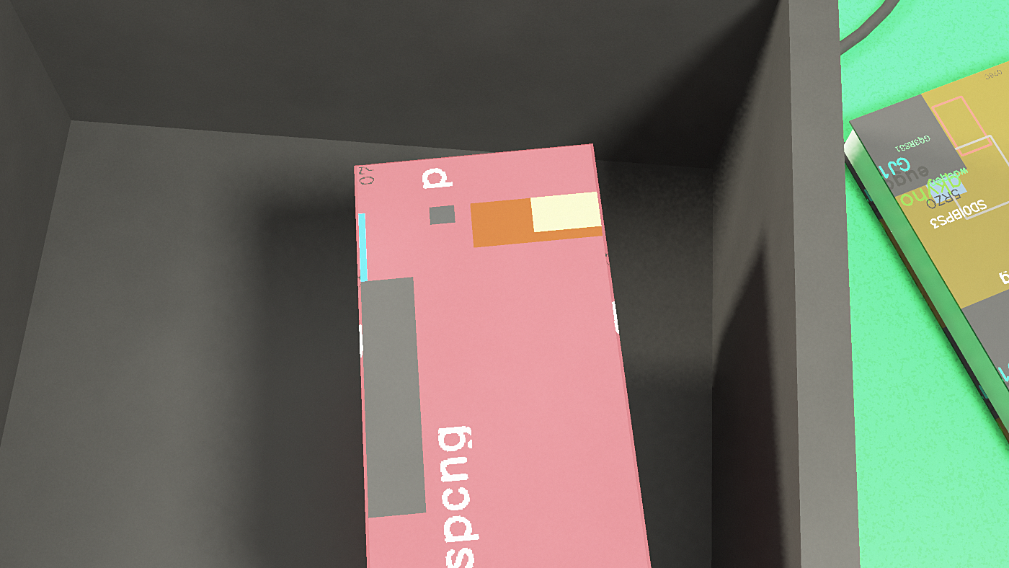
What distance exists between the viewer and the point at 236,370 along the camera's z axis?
0.45m

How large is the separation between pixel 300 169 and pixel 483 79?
0.08 m

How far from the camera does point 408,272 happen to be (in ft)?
1.14

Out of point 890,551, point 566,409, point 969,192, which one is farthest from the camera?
point 969,192

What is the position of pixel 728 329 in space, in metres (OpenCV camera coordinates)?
(0.072, 0.014, 0.434)

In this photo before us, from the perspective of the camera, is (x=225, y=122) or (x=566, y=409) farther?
(x=225, y=122)

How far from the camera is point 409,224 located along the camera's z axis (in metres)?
0.35

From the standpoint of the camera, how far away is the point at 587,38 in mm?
417

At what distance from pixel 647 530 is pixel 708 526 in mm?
20

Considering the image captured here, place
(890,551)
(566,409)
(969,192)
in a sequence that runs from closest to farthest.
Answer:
(566,409) → (890,551) → (969,192)

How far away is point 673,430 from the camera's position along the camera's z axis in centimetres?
45.0

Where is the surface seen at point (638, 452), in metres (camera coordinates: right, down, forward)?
(0.044, 0.056, 0.447)

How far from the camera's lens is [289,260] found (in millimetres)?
468

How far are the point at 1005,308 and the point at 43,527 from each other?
0.32 m

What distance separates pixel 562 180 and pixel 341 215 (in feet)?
0.45

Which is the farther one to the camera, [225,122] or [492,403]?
[225,122]

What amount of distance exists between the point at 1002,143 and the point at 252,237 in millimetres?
267

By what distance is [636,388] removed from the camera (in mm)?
455

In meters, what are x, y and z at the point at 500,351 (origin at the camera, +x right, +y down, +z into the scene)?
(-0.001, 0.017, 0.336)

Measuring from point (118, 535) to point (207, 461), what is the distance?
0.04m

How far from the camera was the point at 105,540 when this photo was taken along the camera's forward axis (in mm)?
428

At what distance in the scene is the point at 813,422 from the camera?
33.0 cm
